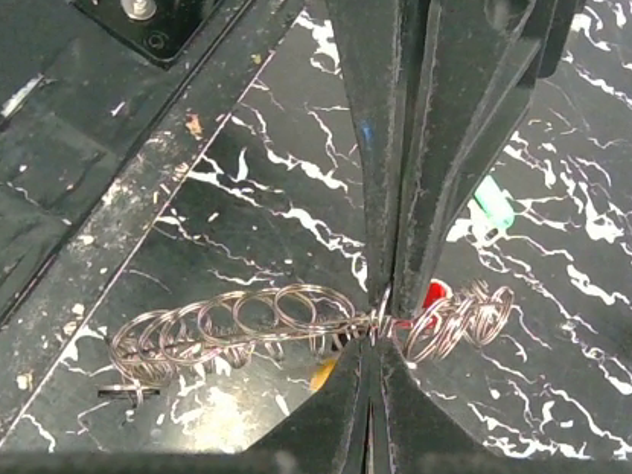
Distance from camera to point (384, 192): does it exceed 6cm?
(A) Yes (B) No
A
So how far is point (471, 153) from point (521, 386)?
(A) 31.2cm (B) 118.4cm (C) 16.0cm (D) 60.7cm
A
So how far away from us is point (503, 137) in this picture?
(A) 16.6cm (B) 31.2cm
A
